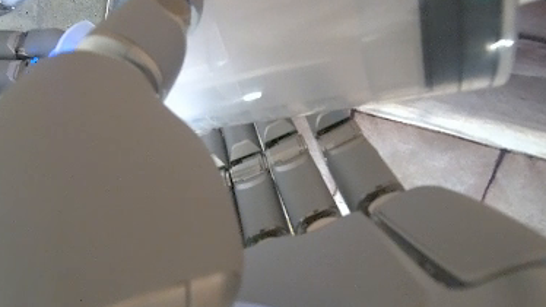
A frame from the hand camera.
Q: nearer the camera? the spot at pixel (485, 69) or the spot at pixel (492, 124)
Tell me briefly.
A: Should be the spot at pixel (485, 69).
Q: What's the distance from my viewpoint to the spot at pixel (348, 160)? No need to be exact. Tell me briefly.
A: Estimated at 115 millimeters.
Q: How far apart, point to point, are the spot at pixel (387, 157) and the spot at pixel (348, 160)? No need to be exact. Tell me briefly.
A: Around 414 millimeters.
Q: Quick one: depth of the spot at pixel (463, 94)? No need to be exact. Tell me briefly.
A: It's 441 millimeters away.
